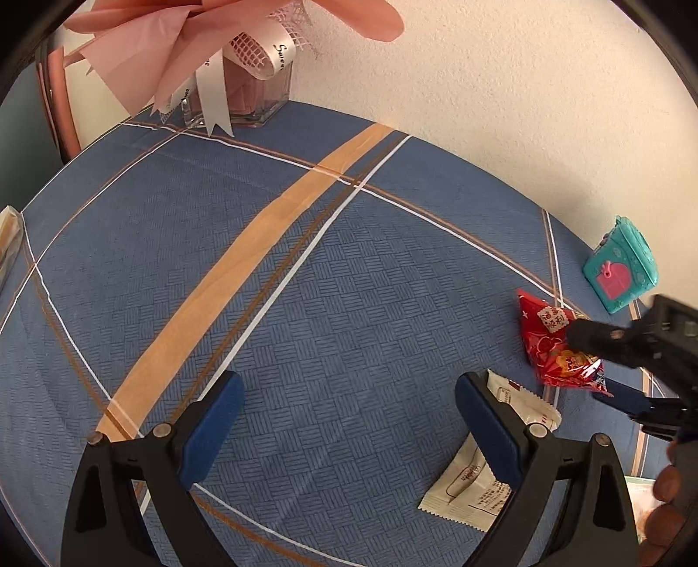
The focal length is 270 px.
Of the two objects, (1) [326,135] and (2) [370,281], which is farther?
(1) [326,135]

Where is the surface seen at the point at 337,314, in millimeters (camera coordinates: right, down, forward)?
(-6, 8, 145)

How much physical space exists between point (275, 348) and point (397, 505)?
0.10 m

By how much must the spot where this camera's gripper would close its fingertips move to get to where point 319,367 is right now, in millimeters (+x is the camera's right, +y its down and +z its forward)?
(-14, -1, 0)

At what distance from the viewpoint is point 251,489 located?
9.5cm

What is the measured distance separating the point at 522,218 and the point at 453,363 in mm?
200

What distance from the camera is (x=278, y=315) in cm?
13.9

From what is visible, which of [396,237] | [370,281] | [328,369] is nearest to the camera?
[328,369]

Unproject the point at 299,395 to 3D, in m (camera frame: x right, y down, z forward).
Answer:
(-0.023, 0.046, 0.122)

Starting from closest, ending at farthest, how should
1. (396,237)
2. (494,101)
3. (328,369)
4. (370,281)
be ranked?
(328,369) → (370,281) → (396,237) → (494,101)

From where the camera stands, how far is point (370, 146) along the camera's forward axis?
0.797 feet

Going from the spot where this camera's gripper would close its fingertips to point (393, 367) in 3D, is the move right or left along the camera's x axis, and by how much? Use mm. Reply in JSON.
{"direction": "right", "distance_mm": 24}

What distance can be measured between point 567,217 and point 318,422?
0.37 metres

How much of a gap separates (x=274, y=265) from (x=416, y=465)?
0.14 metres

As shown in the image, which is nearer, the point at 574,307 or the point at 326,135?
the point at 574,307

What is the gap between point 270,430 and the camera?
0.365ft

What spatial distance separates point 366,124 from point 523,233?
21.9cm

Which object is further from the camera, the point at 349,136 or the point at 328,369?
the point at 349,136

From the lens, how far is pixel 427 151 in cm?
26.1

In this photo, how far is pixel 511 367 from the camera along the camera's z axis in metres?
0.14

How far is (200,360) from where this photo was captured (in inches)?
4.72

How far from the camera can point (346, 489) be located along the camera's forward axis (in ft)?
0.34

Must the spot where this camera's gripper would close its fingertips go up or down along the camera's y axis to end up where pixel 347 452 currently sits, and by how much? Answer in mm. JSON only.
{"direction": "down", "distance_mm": 37}

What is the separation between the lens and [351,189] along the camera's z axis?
0.20 meters

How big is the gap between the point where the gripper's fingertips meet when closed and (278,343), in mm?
37

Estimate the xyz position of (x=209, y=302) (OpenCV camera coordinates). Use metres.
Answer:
(-0.077, 0.001, 0.136)

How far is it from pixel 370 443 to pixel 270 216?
152 millimetres
